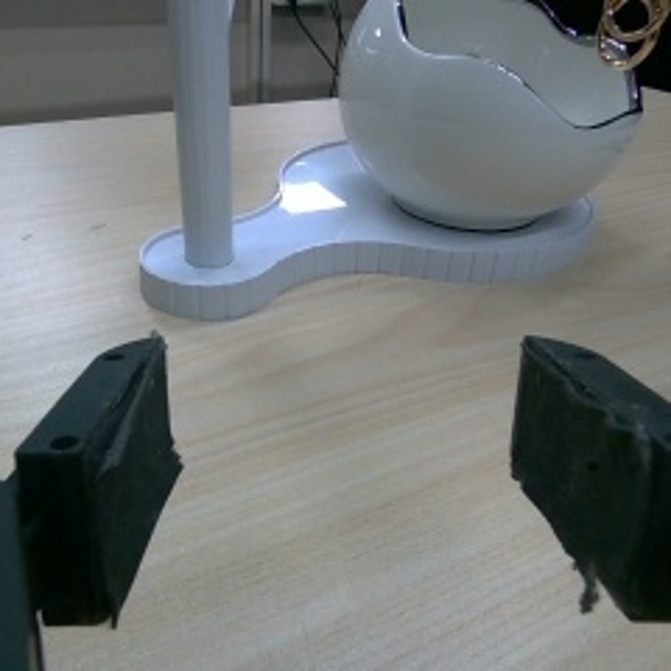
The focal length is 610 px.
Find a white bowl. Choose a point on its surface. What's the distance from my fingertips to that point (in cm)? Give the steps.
Where the fingertips would meet: at (351, 369), depth ≈ 11.2 cm
White bowl: at (490, 116), depth ≈ 22.5 cm
Forward = object depth − fingertip depth = 22.5 − 11.2 = 11.3 cm
Right of the fingertips ≈ 6.3 cm
Down from the fingertips ≈ -8.8 cm
Total distance = √(forward² + right² + down²) = √(11.3² + 6.3² + (-8.8)²) = 15.6 cm
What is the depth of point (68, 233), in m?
0.29
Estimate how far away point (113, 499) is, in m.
0.07
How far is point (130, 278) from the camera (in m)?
0.26
